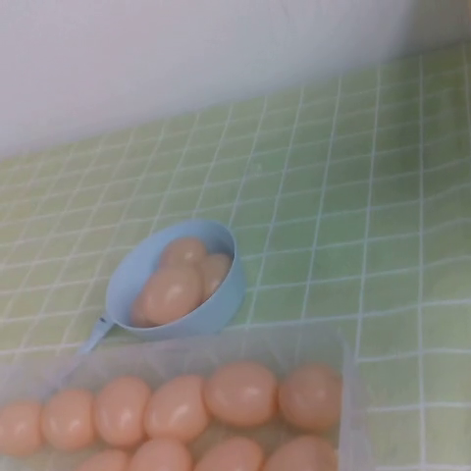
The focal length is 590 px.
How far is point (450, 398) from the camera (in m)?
0.382
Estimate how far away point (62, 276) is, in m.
0.630
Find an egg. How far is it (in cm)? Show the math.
Position in the image: (240, 392)
Endpoints: (204, 393), (276, 393)
Span in pixels = 276 - 204 = 72 px
True span ~ 5.2 cm
Distance = focal length * true span / span in pixels = 590 * 5.2 / 72 = 42.6 cm
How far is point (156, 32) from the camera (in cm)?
71.7
